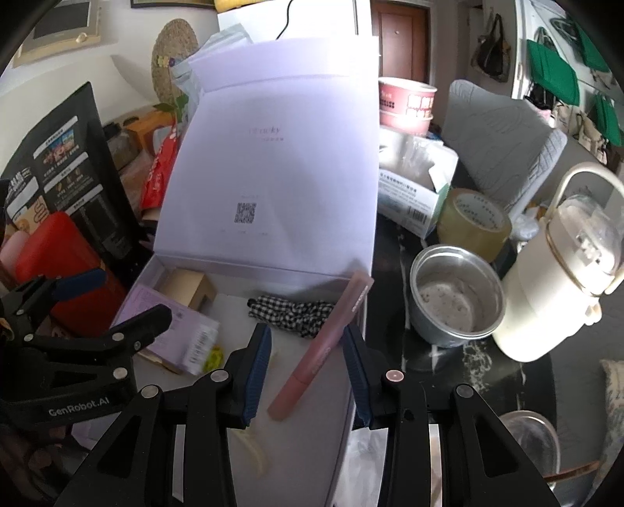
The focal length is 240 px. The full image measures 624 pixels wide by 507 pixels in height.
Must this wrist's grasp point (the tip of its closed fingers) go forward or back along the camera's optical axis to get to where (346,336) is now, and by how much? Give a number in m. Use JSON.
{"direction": "back", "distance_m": 0.020}

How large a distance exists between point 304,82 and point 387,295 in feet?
0.823

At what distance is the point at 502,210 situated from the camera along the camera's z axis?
0.803 feet

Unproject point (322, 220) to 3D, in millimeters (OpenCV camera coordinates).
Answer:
(12, -36, 189)

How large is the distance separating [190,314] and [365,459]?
18.2 centimetres

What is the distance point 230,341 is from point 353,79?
0.981 feet

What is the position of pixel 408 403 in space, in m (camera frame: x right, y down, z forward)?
(0.033, 0.044, 0.063)

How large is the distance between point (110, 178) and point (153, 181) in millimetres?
61

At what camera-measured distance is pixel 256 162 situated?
0.676ft

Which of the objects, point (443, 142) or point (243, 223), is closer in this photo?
point (243, 223)

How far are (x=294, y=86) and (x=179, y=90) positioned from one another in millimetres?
334

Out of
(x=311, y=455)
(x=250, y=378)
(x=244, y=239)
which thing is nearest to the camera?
(x=250, y=378)

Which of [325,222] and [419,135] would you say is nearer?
[325,222]

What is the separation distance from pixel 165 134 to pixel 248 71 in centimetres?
23.5

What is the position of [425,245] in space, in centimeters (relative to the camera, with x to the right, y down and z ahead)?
(15.0, -2.7, 27.7)

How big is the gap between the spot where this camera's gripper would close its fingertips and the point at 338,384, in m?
0.084

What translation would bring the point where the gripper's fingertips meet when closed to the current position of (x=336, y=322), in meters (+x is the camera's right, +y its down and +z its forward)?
(0.020, 0.003, 0.035)

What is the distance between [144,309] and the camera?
0.179 meters

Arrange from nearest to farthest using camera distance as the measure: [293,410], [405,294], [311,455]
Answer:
1. [311,455]
2. [293,410]
3. [405,294]

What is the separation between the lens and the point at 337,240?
18.6 cm

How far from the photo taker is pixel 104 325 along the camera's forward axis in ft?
0.674

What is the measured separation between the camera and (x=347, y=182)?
0.618 feet

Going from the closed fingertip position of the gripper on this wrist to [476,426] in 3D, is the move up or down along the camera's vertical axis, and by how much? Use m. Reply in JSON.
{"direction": "down", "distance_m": 0.016}

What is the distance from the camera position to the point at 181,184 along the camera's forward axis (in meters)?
0.221

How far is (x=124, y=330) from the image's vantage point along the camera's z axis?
0.097m

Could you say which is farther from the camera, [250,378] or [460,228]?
[460,228]

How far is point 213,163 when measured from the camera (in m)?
0.216
